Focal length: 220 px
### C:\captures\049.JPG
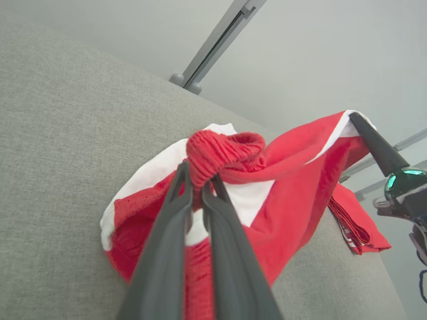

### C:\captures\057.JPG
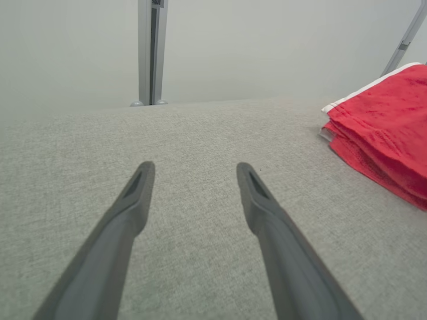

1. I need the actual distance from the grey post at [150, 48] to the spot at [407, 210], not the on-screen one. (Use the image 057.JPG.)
0.564 m
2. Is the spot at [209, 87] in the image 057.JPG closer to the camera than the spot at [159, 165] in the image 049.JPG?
no
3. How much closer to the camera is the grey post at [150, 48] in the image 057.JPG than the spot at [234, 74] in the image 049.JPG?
0.171 m
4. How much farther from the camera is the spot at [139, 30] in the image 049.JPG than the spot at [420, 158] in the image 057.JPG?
0.335 m
